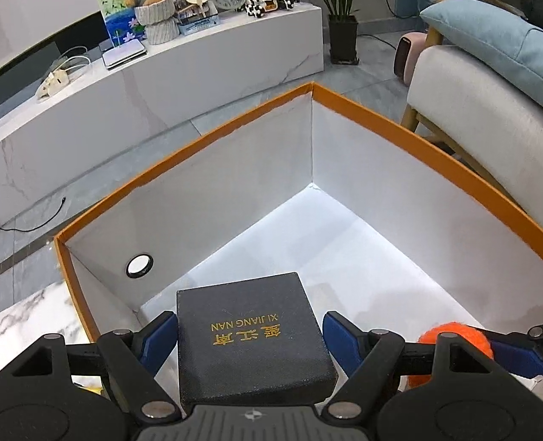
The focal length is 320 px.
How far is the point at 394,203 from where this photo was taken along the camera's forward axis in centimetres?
23.9

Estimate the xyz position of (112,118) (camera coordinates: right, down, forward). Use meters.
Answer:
(-0.542, -0.363, 0.954)

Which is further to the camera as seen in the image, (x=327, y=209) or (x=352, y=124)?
(x=327, y=209)

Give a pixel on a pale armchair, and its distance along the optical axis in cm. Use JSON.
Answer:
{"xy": [485, 118], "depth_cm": 47.0}

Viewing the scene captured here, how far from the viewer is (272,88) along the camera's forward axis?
121.9cm

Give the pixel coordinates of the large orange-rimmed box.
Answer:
(400, 125)

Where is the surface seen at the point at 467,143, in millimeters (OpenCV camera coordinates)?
(397, -159, 537)

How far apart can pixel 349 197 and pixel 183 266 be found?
0.160 m

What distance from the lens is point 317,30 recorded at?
1125 millimetres

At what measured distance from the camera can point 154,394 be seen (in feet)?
0.202

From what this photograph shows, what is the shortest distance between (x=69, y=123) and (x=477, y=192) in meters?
1.113

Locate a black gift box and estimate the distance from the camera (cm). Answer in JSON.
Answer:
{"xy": [251, 337], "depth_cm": 14.4}

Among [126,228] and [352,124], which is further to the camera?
[352,124]

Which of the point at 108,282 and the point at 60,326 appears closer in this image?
the point at 108,282

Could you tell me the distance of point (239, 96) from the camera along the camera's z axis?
1175 mm

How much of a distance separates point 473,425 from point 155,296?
0.253 metres

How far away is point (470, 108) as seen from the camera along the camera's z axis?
19.45 inches

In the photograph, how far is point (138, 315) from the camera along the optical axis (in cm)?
24.3

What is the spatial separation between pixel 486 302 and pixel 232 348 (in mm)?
196

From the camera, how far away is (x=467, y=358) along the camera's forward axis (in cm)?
7.6
